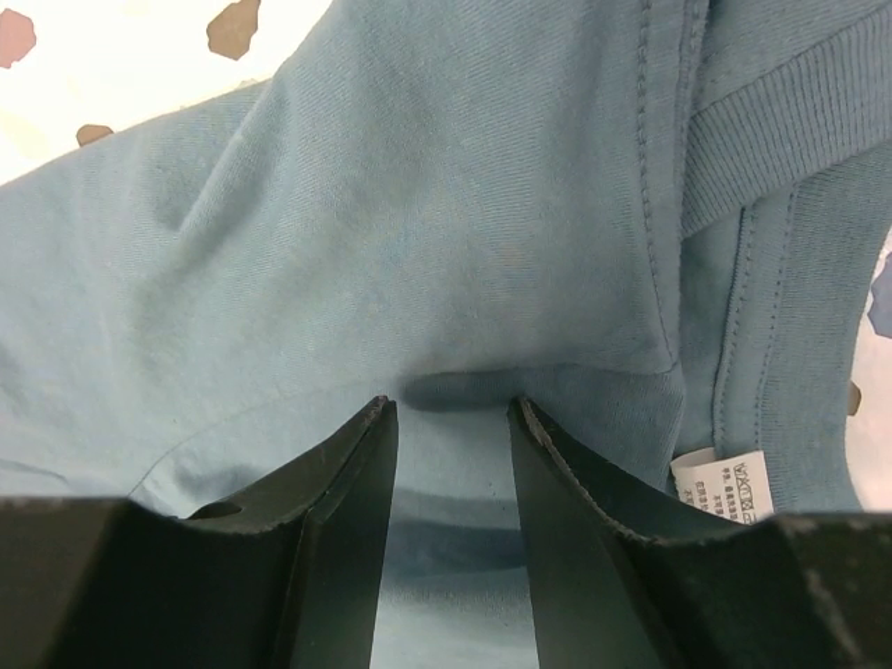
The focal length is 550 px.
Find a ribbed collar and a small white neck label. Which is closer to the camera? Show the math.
Ribbed collar: at (781, 124), depth: about 9.8 cm
Small white neck label: at (724, 487), depth: about 13.1 cm
Comparison: 9.8 < 13.1
Closer: ribbed collar
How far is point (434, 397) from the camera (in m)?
0.152
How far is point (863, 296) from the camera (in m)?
0.114
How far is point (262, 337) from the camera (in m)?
0.163
